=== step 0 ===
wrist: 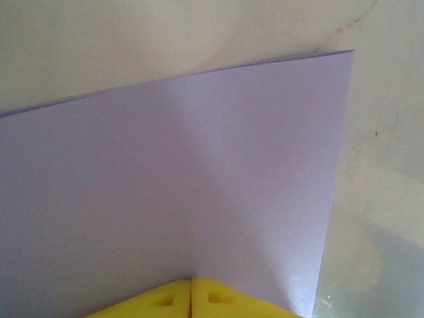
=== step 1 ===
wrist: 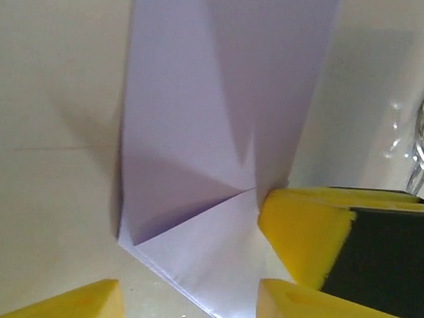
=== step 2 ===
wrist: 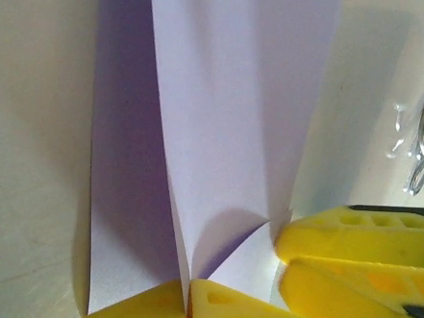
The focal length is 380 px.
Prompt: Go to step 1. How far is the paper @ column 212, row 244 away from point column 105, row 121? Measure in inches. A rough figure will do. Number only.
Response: 3

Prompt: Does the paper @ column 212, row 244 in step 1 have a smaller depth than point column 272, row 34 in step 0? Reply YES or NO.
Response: NO

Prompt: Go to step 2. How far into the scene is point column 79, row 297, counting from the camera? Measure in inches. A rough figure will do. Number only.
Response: 3

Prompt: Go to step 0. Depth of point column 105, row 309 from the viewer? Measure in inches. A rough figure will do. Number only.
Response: 3

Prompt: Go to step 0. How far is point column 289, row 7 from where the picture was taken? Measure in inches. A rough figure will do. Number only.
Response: 3

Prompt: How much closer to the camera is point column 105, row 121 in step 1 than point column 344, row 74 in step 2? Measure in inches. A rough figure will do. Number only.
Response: 3

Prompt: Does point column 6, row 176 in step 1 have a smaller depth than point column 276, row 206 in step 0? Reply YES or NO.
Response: YES

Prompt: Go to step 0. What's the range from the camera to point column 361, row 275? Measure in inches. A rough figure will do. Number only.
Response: 6

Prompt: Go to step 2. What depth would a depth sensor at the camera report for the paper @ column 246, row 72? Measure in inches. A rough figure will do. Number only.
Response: 4

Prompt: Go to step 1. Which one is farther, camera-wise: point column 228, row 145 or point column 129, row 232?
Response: point column 228, row 145

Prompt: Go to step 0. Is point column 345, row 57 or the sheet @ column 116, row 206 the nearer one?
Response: sheet @ column 116, row 206

